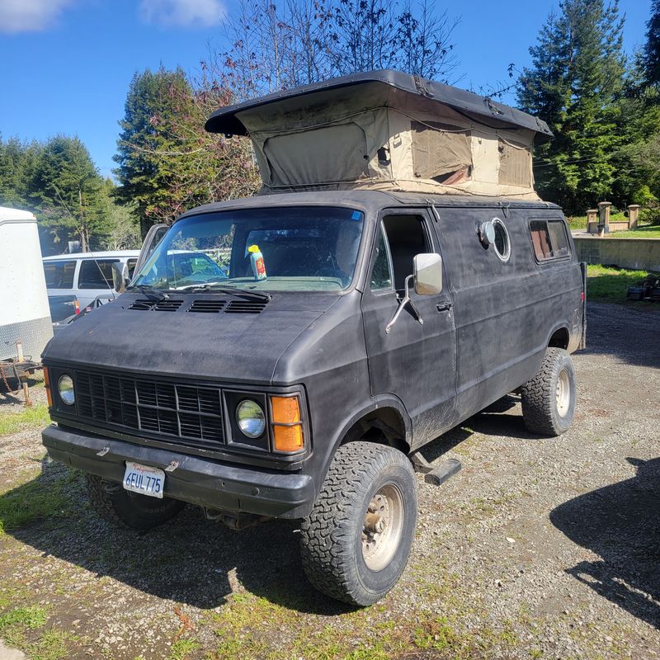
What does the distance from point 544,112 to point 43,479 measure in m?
50.9

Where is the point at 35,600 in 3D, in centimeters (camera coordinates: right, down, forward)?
(-181, 167, 361)

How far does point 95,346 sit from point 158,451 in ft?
2.62

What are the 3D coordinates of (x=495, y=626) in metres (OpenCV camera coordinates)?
(0.92, 1.64, 3.24)

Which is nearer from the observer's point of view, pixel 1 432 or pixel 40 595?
pixel 40 595

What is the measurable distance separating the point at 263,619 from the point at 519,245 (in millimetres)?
3989

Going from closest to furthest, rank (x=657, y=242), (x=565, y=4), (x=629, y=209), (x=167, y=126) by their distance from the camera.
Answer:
(x=167, y=126)
(x=657, y=242)
(x=629, y=209)
(x=565, y=4)

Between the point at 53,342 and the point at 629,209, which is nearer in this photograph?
the point at 53,342

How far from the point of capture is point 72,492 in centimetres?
514

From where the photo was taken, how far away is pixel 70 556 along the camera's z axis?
411 centimetres

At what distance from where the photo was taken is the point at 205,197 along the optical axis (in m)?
14.3

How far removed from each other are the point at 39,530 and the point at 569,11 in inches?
2218

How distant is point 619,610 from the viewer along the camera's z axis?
131 inches

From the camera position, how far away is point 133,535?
4.36 metres

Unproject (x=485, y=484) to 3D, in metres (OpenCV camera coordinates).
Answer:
(1.35, 1.34, 5.06)

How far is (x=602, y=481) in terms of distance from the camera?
5031 millimetres

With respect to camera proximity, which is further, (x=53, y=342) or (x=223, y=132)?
(x=223, y=132)

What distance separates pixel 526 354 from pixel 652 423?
2080mm

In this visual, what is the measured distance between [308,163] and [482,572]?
3538mm

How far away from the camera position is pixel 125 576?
3.84 metres

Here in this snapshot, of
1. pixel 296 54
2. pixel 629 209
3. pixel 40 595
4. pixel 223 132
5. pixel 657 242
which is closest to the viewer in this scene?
pixel 40 595

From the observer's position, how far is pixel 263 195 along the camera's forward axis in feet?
16.2

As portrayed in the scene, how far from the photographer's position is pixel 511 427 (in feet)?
21.5
